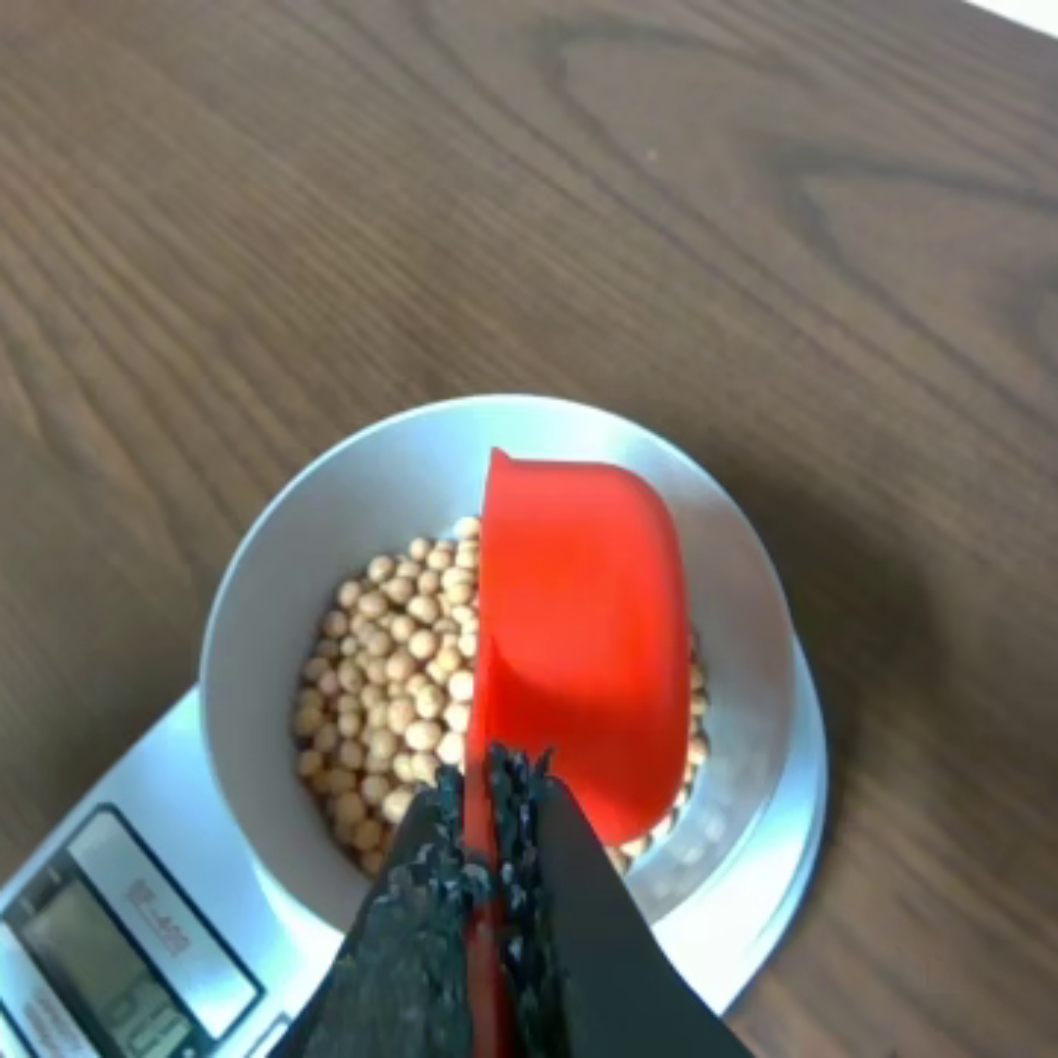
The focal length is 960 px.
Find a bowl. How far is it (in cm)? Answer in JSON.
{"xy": [398, 480], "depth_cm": 22.3}
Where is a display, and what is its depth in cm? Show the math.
Location: (72, 936)
Endpoints: (79, 998), (137, 953)
Apparent span = √((137 - 79)² + (998 - 953)²) = 73 px
Real span ≈ 1.9 cm
Distance = focal length · real span / apparent span = 960 · 1.9 / 73 = 25.0 cm
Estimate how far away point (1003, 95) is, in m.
0.331
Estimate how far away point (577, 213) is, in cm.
33.9
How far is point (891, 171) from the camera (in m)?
0.325
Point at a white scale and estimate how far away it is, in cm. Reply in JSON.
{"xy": [130, 953], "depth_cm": 24.1}
